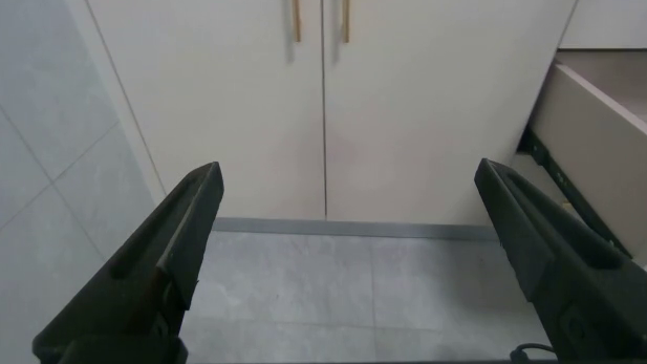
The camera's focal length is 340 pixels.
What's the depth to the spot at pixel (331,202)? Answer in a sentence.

It's roughly 35.2 inches from the lens.

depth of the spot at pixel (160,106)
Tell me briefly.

Roughly 28.5 inches.

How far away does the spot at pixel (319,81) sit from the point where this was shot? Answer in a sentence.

The camera is 26.8 inches from the spot at pixel (319,81).

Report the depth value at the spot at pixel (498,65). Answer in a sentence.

It's about 25.1 inches away.

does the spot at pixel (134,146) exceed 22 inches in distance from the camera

Yes.

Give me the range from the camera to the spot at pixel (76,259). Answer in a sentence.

Its depth is about 24.7 inches.

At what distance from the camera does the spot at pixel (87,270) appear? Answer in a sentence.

That's 25.7 inches.

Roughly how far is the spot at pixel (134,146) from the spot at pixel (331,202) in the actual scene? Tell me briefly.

About 19.4 inches apart.

